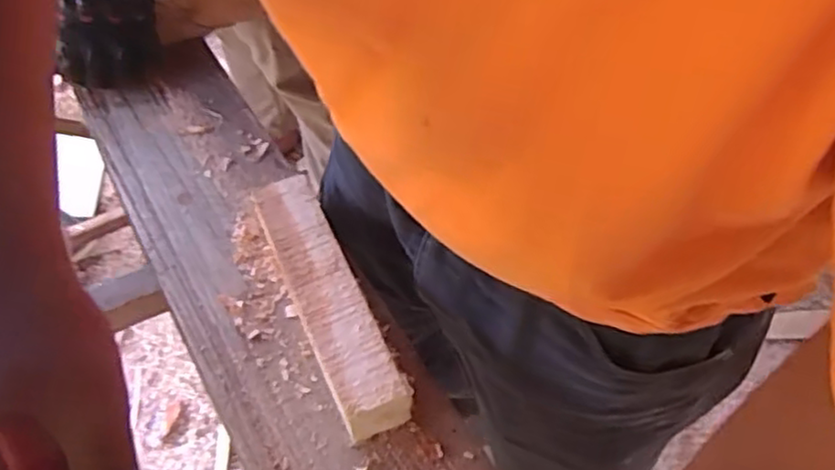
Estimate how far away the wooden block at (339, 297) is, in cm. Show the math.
Edge pixels: (279, 180), (390, 431)
True size ≈ 21.7 cm
Size in pixels = √((390 − 279)² + (431 − 180)²) = 274 px
Focal length ≈ 710 px
Depth = focal length × true size / size in pixels = 710 × 21.7 / 274 = 56.2 cm
